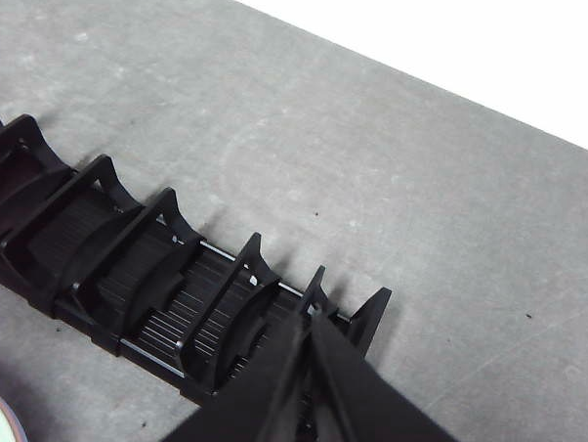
Where in the image can you see the rack? Answer: (150,272)
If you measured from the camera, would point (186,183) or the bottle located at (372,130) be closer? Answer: I can't find the bottle in this picture.
